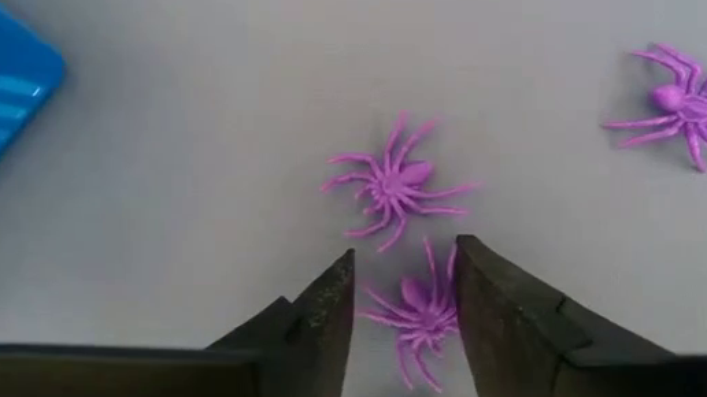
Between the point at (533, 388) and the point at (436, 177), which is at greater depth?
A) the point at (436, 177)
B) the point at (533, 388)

A)

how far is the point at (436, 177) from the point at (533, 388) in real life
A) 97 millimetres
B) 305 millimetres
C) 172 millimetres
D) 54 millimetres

D)

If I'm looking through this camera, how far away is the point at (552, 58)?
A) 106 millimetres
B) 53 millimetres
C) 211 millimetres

A)

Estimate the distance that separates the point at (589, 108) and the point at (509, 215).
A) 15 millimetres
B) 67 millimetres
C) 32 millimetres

C)

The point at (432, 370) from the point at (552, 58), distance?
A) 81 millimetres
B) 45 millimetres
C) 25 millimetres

A)

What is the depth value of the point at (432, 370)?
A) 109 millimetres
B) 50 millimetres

A)

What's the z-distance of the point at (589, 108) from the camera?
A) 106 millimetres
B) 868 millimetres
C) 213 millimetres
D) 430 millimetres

A)

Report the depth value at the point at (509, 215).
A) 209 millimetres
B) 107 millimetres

B)

